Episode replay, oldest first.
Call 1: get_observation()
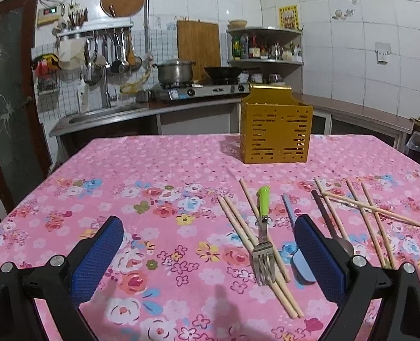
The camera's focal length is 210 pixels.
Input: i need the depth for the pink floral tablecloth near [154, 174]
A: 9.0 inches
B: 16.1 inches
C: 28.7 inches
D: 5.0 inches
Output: B
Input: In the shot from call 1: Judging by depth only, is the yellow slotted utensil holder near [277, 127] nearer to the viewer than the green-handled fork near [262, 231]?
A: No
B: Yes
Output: A
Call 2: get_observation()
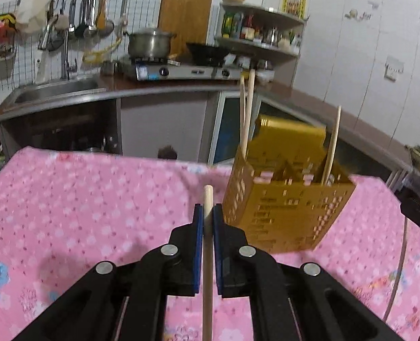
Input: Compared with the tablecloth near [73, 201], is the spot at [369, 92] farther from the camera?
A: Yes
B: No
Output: A
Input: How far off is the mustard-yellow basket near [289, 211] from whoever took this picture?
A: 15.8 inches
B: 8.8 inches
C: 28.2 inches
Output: B
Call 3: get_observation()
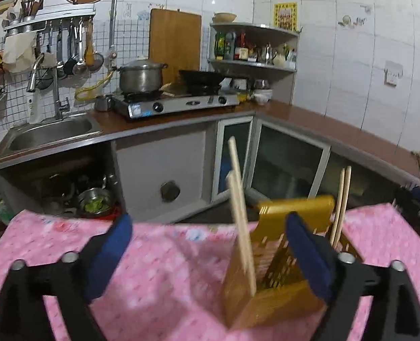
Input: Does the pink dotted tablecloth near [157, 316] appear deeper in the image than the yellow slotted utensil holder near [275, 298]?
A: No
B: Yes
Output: B
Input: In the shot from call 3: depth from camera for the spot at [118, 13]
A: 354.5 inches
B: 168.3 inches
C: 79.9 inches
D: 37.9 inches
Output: D
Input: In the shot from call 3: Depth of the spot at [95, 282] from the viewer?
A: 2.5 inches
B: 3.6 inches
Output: A
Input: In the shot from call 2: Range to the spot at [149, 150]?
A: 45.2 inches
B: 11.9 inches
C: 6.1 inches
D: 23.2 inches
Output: A
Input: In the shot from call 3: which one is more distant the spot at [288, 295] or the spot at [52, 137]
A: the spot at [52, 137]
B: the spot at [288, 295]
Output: A
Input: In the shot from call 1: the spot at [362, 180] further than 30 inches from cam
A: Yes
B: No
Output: B
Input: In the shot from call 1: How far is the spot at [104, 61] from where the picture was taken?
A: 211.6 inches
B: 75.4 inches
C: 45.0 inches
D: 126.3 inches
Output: C
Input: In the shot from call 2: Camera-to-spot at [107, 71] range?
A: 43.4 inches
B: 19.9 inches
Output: A
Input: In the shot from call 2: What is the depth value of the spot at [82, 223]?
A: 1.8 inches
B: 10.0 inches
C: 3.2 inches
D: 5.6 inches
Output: B
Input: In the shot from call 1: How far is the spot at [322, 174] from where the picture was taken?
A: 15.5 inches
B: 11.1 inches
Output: A
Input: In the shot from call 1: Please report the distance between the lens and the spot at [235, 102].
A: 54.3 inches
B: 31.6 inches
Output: A
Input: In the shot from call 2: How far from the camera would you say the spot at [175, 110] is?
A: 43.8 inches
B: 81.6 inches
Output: A
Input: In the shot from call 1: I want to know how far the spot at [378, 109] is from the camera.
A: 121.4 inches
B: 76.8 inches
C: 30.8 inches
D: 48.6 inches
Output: D
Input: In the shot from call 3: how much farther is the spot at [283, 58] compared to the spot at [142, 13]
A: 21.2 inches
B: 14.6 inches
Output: B
